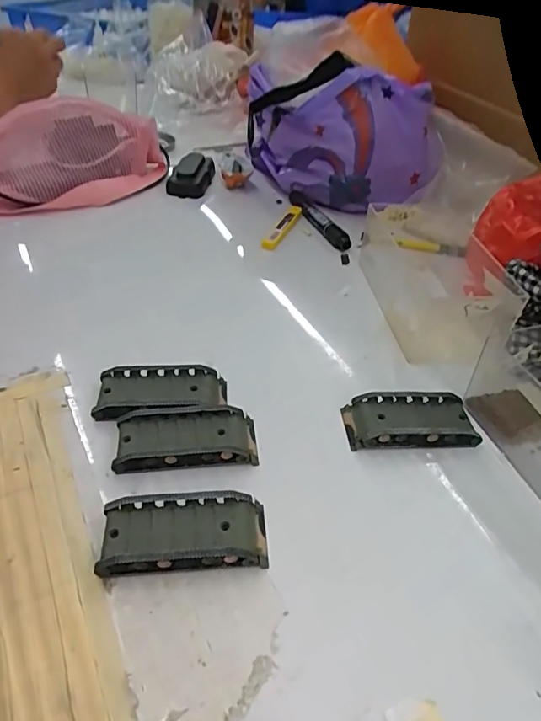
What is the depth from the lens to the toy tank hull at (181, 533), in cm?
30.2
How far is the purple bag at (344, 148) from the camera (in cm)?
63.1
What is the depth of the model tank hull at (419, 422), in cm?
38.3
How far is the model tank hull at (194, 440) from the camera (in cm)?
35.6
